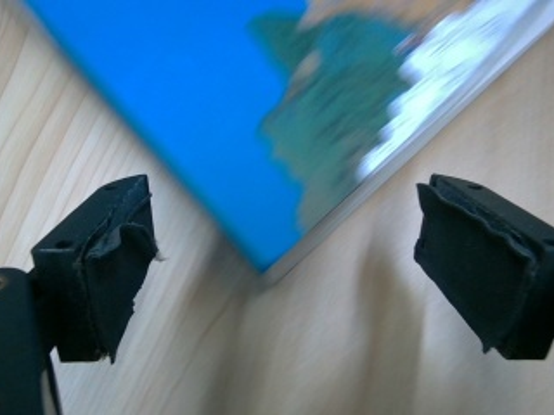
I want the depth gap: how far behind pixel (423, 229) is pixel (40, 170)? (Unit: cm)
3.5
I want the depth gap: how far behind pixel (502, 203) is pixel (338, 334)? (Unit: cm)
2.8
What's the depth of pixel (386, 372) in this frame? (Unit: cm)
10.4
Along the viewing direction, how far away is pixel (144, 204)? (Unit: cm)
9.1
